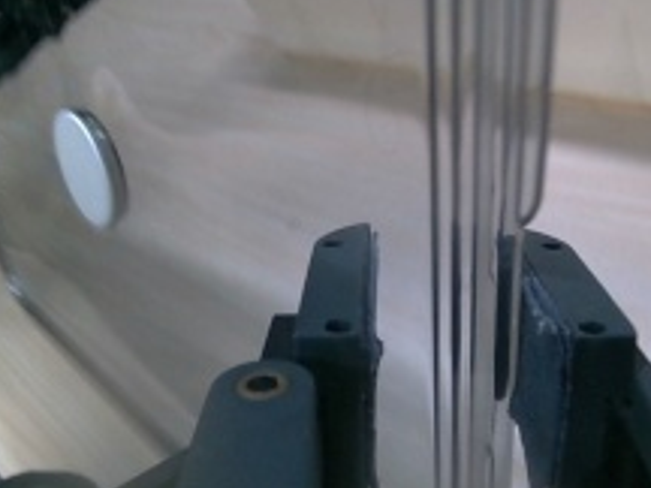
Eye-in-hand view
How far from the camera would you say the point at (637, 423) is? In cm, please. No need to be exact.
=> 7
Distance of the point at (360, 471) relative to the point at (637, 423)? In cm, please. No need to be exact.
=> 3
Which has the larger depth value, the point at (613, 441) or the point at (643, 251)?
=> point at (643, 251)
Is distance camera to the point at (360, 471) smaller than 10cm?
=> Yes
